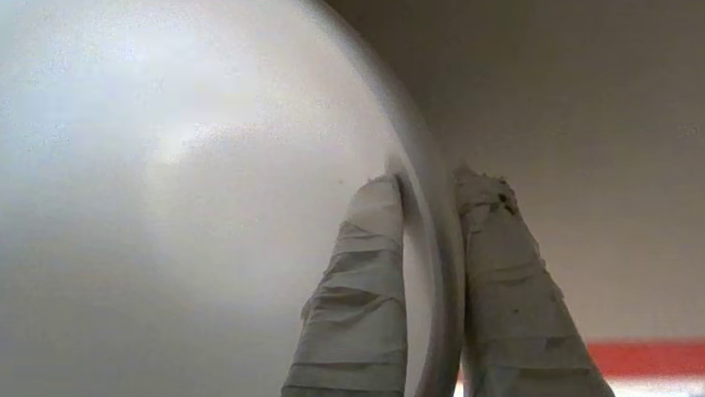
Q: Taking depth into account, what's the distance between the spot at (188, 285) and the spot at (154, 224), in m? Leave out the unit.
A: 0.019
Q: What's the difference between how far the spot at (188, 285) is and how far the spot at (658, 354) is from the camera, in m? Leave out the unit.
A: 0.027
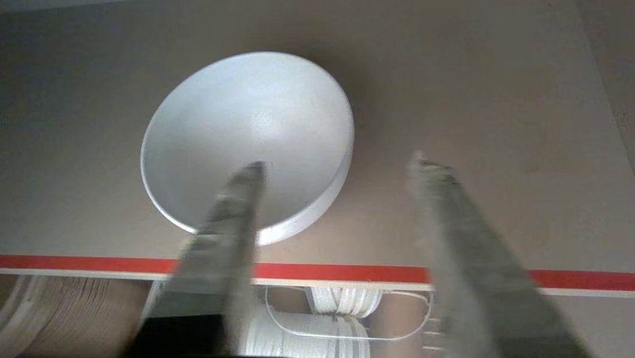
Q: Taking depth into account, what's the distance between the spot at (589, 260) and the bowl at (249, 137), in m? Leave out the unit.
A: 0.217
